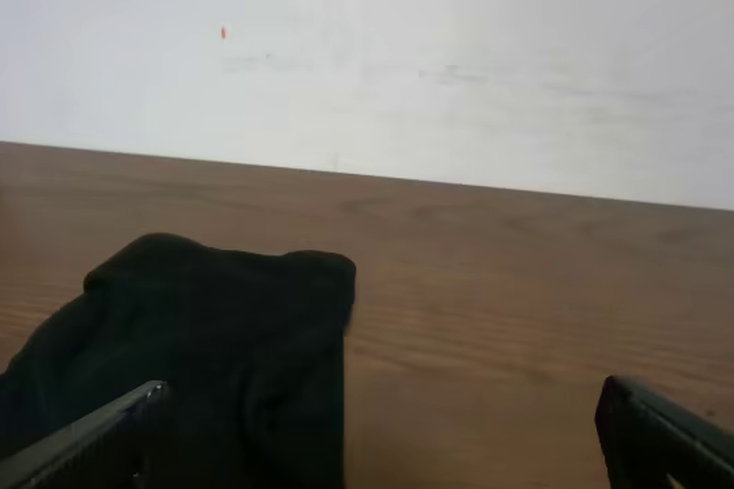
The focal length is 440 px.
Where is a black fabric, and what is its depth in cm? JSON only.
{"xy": [210, 319], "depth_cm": 29.6}
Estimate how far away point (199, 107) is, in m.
0.58
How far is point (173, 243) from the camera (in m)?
0.36
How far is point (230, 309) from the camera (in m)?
0.31
